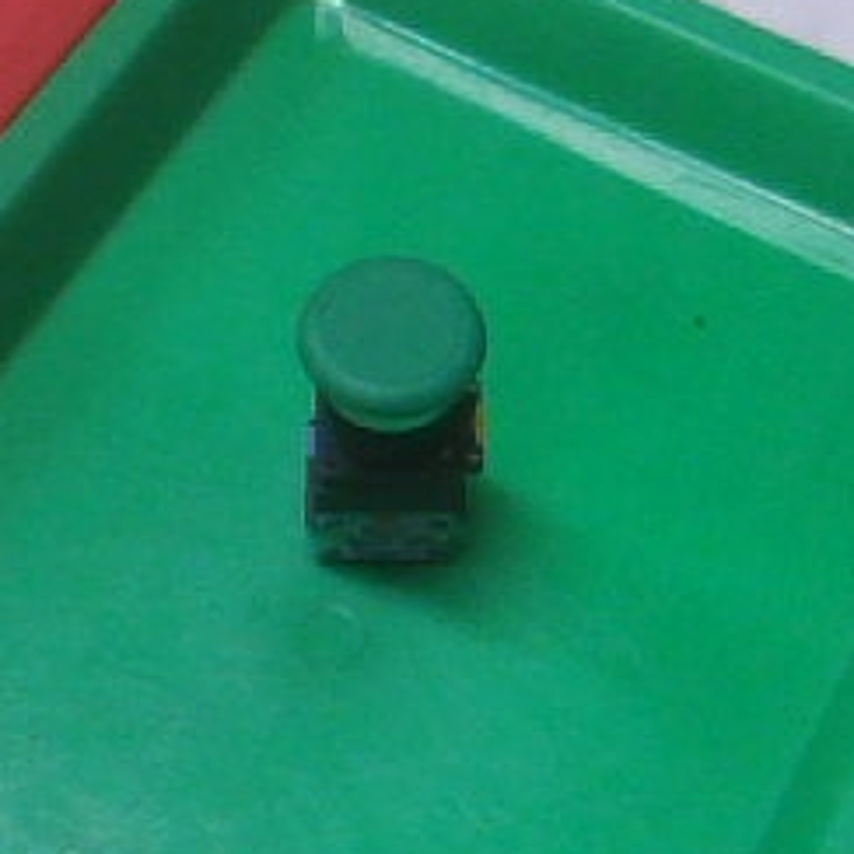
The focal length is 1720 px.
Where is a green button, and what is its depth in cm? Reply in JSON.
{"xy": [393, 327], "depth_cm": 34.0}
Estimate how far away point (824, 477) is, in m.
0.417
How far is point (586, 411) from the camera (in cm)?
42.2
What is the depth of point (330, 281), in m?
0.344
